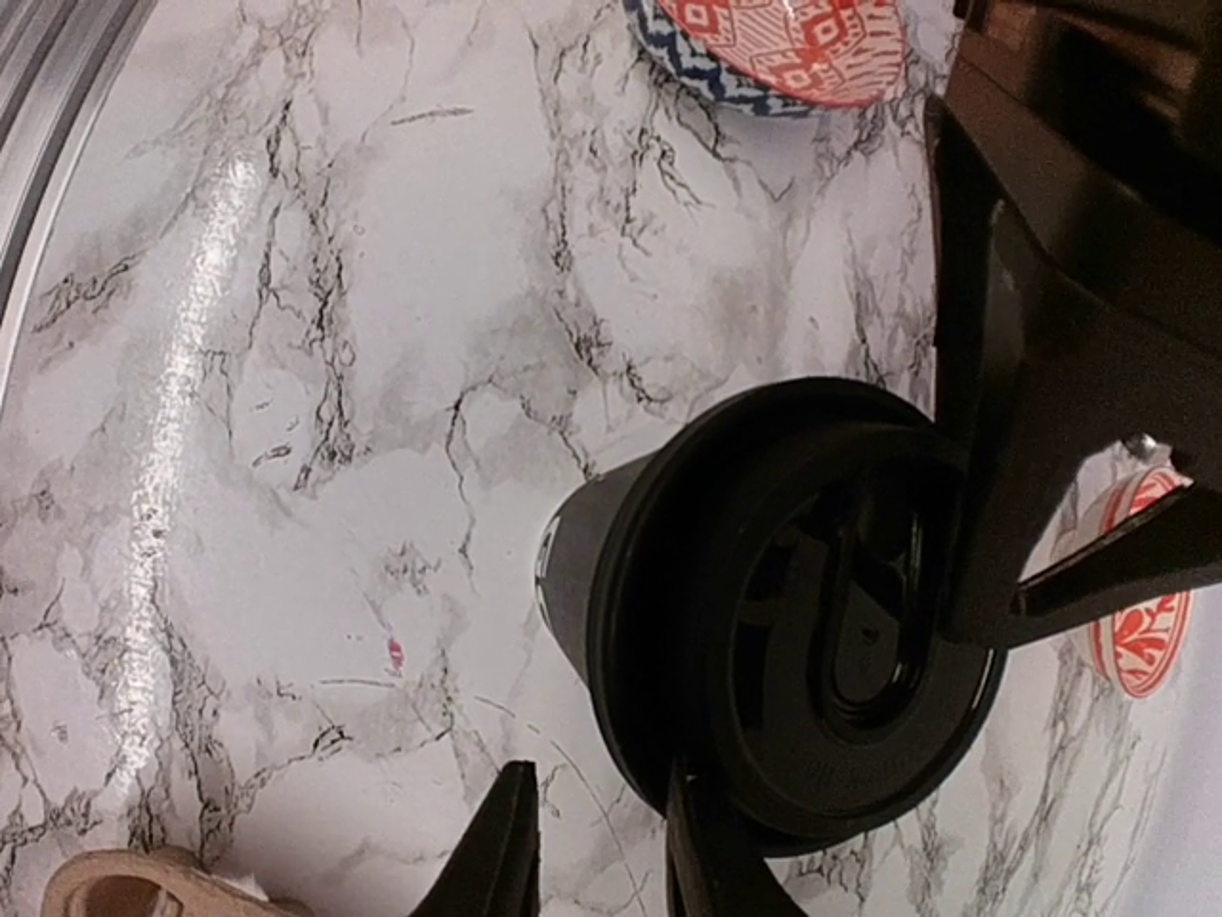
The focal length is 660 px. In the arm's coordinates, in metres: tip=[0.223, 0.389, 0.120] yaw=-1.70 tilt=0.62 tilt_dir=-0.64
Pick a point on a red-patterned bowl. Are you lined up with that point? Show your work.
Red-patterned bowl: pixel (1131, 648)
Where the gripper would land, going straight down: (485, 649)
Offset right in the image ≈ 0.327 m
Offset up in the image ≈ -0.043 m
Image right, in the arm's axes = (cos(yaw), sin(yaw)) = (cos(-1.70), sin(-1.70)) = (-0.129, -0.992)
Image up, in the arm's axes = (-sin(yaw), cos(yaw)) = (0.992, -0.129)
Move = offset right × image right + offset up × image up = 0.327 × (-0.129, -0.992) + (-0.043) × (0.992, -0.129) = (-0.085, -0.319) m
Target = tip + move = (0.223, 0.389) + (-0.085, -0.319) = (0.138, 0.070) m
Distance to move = √((-0.085)² + (-0.319)²) = 0.330 m
Lined up (within 0.02 m)? 0.330 ≥ 0.02, so no
